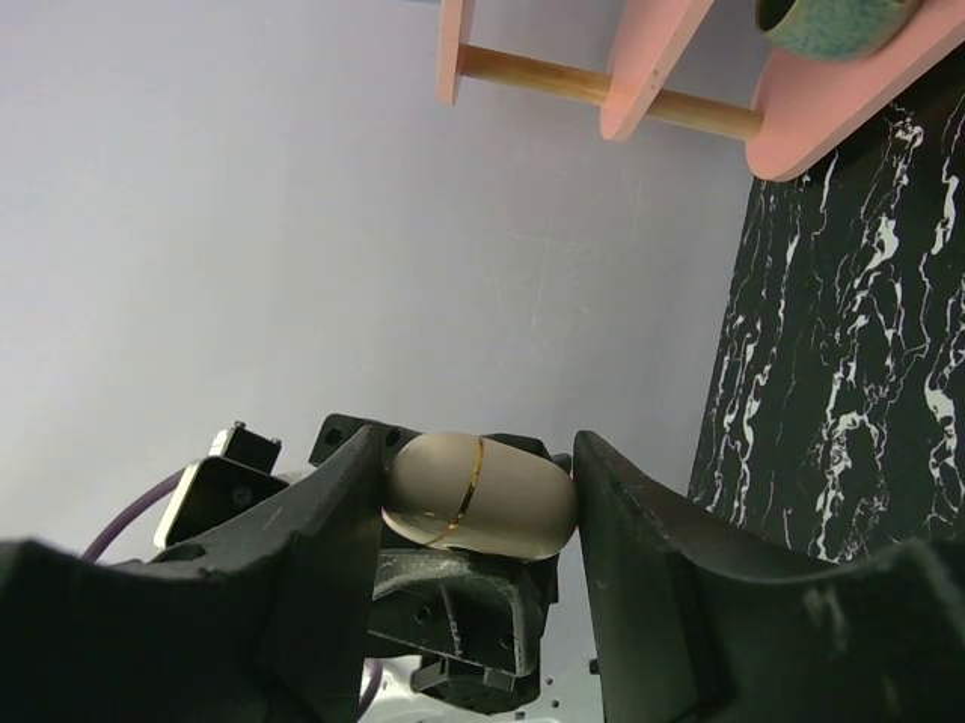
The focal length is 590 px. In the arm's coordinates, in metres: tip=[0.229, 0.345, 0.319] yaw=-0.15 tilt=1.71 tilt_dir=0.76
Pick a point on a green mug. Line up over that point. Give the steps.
Green mug: pixel (833, 30)
Where the gripper would land: (522, 453)
Error right in the picture ≈ 0.251 m
Error up in the picture ≈ 0.314 m
Picture right, in the arm's axes = (cos(yaw), sin(yaw)) = (cos(-0.15), sin(-0.15)) = (0.989, -0.149)
Picture up, in the arm's axes = (-sin(yaw), cos(yaw)) = (0.149, 0.989)
Move = error right × picture right + error up × picture up = 0.251 × (0.989, -0.149) + 0.314 × (0.149, 0.989) = (0.295, 0.273) m
Target = tip + move = (0.229, 0.345) + (0.295, 0.273) = (0.524, 0.618) m
Length of the move = √(0.295² + 0.273²) = 0.402 m
Already lined up (within 0.02 m)? 0.402 ≥ 0.02, so no
